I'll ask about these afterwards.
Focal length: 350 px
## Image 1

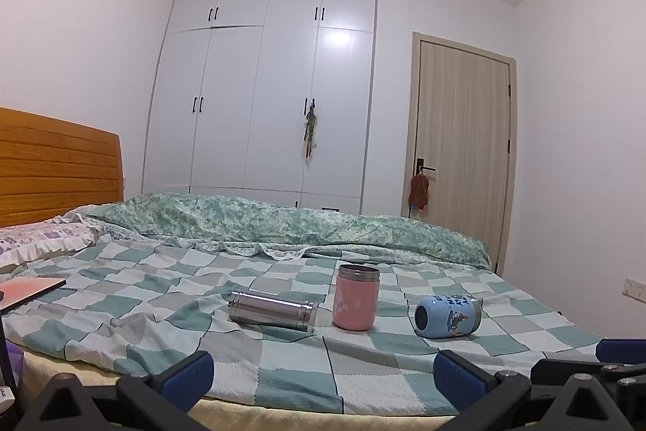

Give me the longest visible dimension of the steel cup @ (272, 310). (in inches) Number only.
6.1

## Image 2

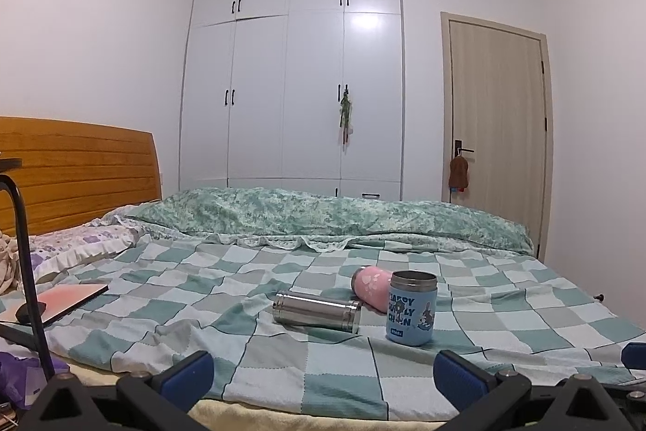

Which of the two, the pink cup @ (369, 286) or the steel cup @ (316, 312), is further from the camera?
pink cup

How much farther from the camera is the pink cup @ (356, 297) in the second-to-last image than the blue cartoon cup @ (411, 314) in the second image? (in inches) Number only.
3.4

